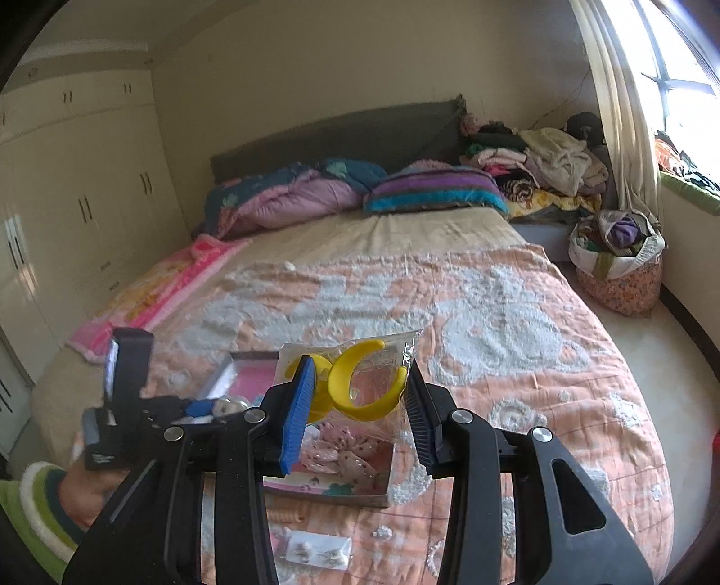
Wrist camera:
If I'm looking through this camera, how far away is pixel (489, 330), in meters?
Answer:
Maybe 0.43 metres.
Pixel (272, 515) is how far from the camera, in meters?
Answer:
Depth: 0.23 metres.
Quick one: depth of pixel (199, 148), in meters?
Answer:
Its depth is about 2.12 metres.
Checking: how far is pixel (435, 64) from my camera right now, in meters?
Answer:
About 1.51 metres.
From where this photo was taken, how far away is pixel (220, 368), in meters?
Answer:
The depth is 0.43 metres.
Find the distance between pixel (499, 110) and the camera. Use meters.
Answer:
Pixel (499, 110) sits about 1.55 metres away.
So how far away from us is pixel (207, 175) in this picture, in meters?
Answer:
Estimated at 2.26 metres.
